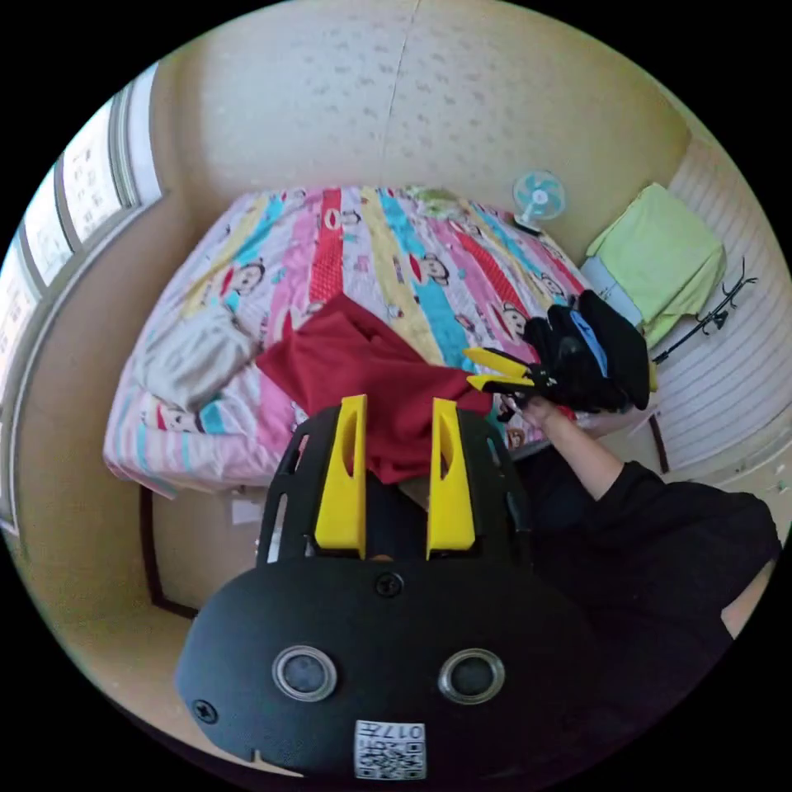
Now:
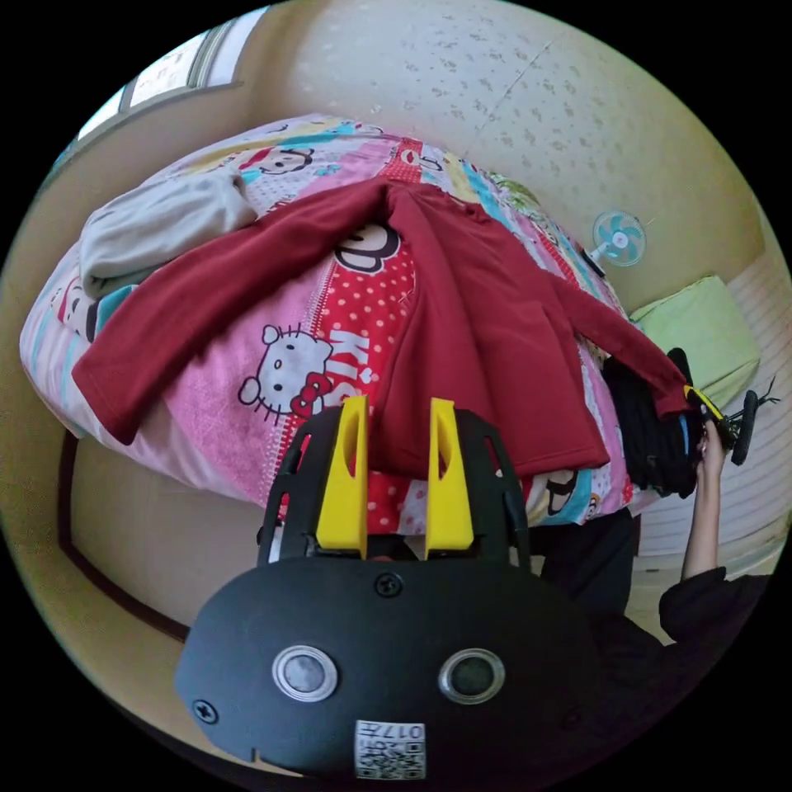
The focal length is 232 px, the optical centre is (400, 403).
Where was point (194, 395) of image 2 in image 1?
[270, 434]
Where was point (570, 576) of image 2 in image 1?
[536, 495]
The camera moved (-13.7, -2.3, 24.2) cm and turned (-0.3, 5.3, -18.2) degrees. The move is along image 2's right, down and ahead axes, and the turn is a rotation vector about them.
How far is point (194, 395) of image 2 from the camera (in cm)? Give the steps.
Same point in image 1: (270, 434)
Lens distortion: too large to triangulate
Depth by eye ≈ 12.9 cm
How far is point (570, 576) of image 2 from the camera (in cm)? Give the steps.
Same point in image 1: (536, 495)
Lens distortion: too large to triangulate
Depth by eye ≈ 33.2 cm
